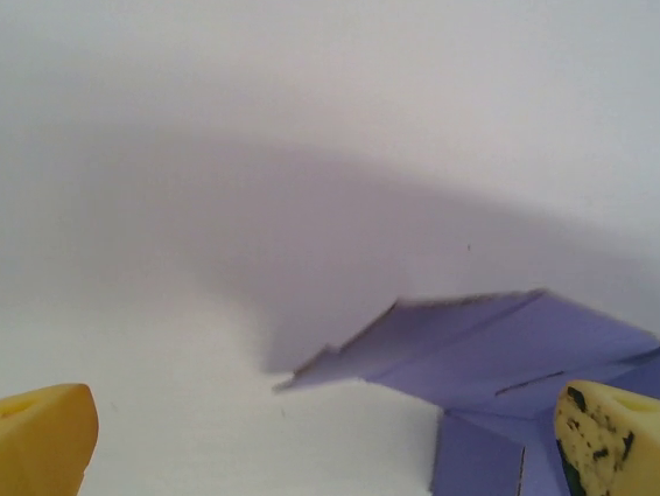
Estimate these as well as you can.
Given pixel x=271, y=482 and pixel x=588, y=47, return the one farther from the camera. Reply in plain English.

Between pixel x=588, y=47 and pixel x=271, y=482, the one that lies farther from the camera is pixel x=588, y=47.

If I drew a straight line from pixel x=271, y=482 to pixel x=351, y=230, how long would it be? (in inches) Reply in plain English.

As the crow flies, pixel x=271, y=482 to pixel x=351, y=230 is 4.3 inches.

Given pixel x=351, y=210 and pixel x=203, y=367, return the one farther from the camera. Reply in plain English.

As for pixel x=351, y=210 and pixel x=203, y=367, the farther away is pixel x=351, y=210.

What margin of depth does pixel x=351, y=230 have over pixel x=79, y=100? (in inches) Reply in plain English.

Relative to the camera, pixel x=351, y=230 is deeper than pixel x=79, y=100 by 1.4 inches.

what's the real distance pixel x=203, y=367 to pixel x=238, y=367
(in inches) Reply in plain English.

The Euclidean distance from pixel x=203, y=367 to pixel x=238, y=367 measures 0.5 inches.

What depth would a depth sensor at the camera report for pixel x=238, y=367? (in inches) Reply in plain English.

The range from the camera to pixel x=238, y=367 is 7.1 inches.

